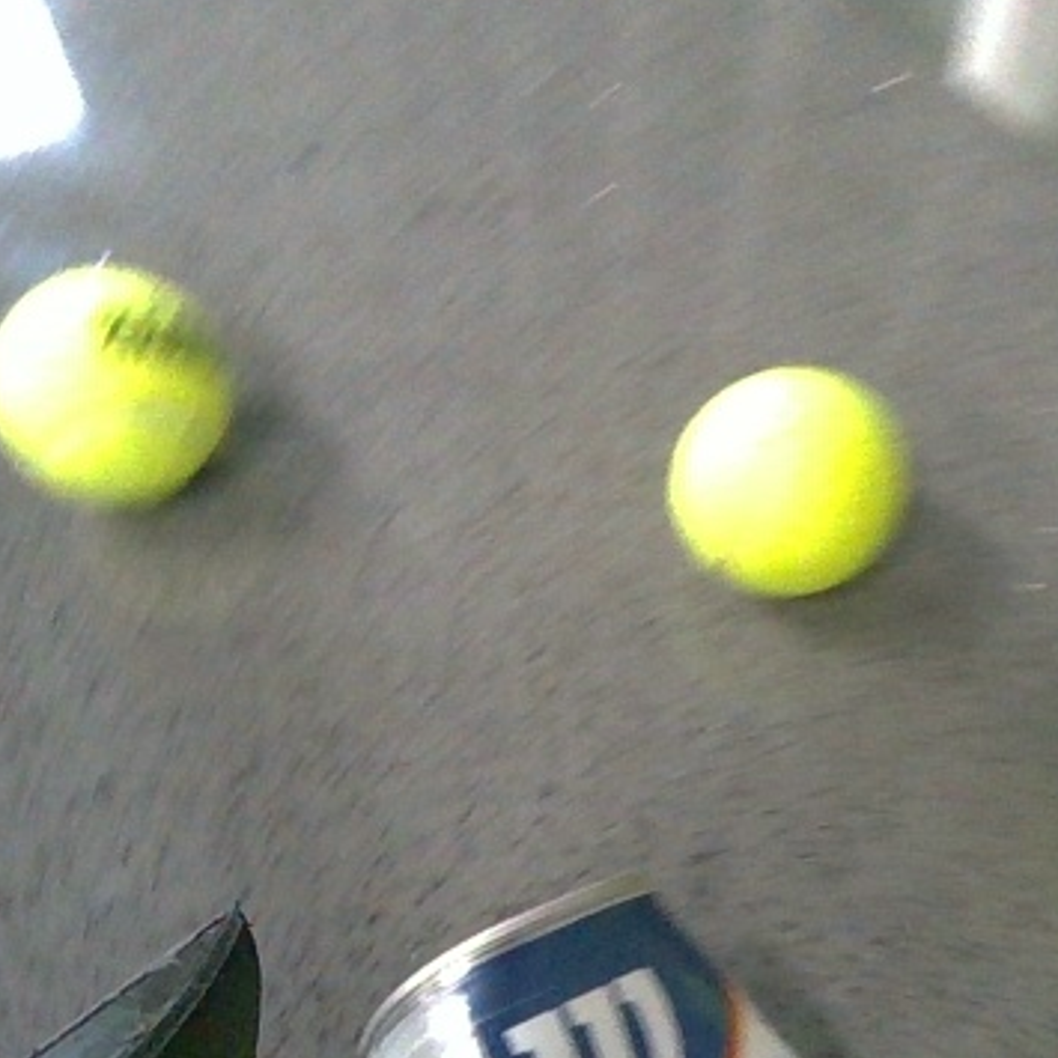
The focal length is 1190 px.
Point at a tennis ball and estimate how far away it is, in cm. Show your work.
Pixel: (794, 460)
Opposite edges: (669, 481), (907, 481)
Apparent span = 907 - 669 = 238 px
True span: about 7.0 cm
Distance = focal length * true span / apparent span = 1190 * 7.0 / 238 = 35.0 cm
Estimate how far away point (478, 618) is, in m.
0.368
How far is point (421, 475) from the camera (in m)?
0.398
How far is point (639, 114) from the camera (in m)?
0.515
